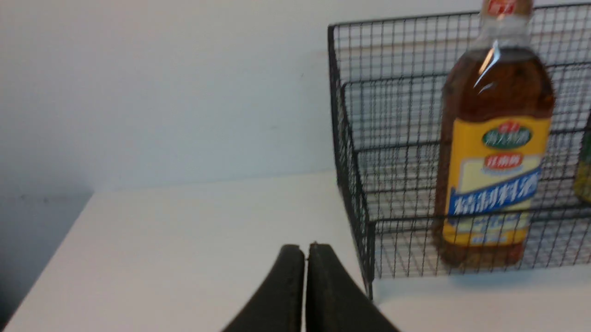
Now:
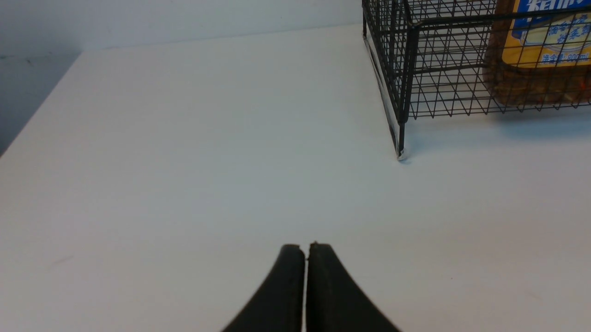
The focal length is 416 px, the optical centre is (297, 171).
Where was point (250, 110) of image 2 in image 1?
[242, 261]
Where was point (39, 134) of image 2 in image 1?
[58, 284]
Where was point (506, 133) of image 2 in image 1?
[452, 290]
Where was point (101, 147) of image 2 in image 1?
[113, 298]
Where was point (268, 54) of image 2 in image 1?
[258, 201]
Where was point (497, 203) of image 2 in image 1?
out of view
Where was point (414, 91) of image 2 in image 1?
[379, 245]
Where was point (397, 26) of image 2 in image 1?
[360, 213]
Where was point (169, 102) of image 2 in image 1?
[172, 250]
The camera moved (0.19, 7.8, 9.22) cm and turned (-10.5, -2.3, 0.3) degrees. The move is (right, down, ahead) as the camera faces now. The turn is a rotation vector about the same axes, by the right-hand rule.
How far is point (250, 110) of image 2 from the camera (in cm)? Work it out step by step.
In image 1: (242, 261)
Lens distortion: small
Without the rotation = (242, 261) rotated by (10.5, 2.3, -0.3) degrees = (260, 183)
Parallax in y = 183 - 110 = 73 px
Pixels from centre = 183 - 171 = 12 px
Depth = (focal length * move down - pixels from centre * move ahead) / parallax = (416 * 7.8 - 12 * 9.22) / 73 = (3244.8 - 110.64) / 73 = 3134.16 / 73 = 42.9 cm
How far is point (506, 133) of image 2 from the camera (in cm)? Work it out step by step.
In image 1: (452, 290)
Lens distortion: small
Without the rotation = (452, 290) rotated by (10.5, 2.3, -0.3) degrees = (466, 211)
Parallax in y = 211 - 133 = 78 px
Pixels from centre = 211 - 171 = 40 px
Depth = (focal length * move down - pixels from centre * move ahead) / parallax = (416 * 7.8 - 40 * 9.22) / 78 = (3244.8 - 368.8) / 78 = 2876 / 78 = 36.9 cm
